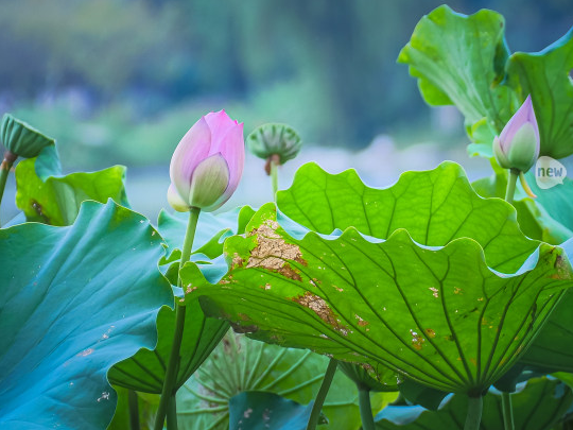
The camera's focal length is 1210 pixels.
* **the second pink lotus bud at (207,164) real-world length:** 10.1 centimetres
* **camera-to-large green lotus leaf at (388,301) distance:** 106.0 centimetres
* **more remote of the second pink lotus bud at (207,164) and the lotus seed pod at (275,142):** the lotus seed pod
